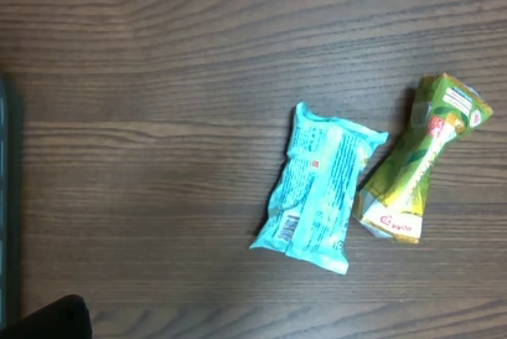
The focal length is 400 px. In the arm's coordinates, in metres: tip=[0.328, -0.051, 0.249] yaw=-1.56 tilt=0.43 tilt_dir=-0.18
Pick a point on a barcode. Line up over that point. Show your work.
Barcode: pixel (290, 224)
Where the gripper would land: (267, 207)
Gap right in the picture ≈ 0.019 m
Gap up in the picture ≈ -0.012 m
Picture right, in the arm's axes = (cos(yaw), sin(yaw)) = (cos(-1.56), sin(-1.56)) = (0.011, -1.000)
Picture up, in the arm's axes = (-sin(yaw), cos(yaw)) = (1.000, 0.011)
Move = gap right × picture right + gap up × picture up = 0.019 × (0.011, -1.000) + (-0.012) × (1.000, 0.011) = (-0.012, -0.019) m
Target = tip + move = (0.328, -0.051) + (-0.012, -0.019) = (0.316, -0.070) m
Distance to move = √((-0.012)² + (-0.019)²) = 0.022 m
Lined up to begin with (within 0.02 m)? 0.022 ≥ 0.02, so no
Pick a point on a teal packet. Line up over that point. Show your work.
Teal packet: pixel (332, 148)
Where the gripper would land: (267, 207)
Gap right in the picture ≈ 0.052 m
Gap up in the picture ≈ 0.049 m
Picture right, in the arm's axes = (cos(yaw), sin(yaw)) = (cos(-1.56), sin(-1.56)) = (0.011, -1.000)
Picture up, in the arm's axes = (-sin(yaw), cos(yaw)) = (1.000, 0.011)
Move = gap right × picture right + gap up × picture up = 0.052 × (0.011, -1.000) + 0.049 × (1.000, 0.011) = (0.050, -0.051) m
Target = tip + move = (0.328, -0.051) + (0.050, -0.051) = (0.378, -0.102) m
Distance to move = √(0.050² + (-0.051)²) = 0.071 m
Lined up to begin with (within 0.02 m)? 0.071 ≥ 0.02, so no
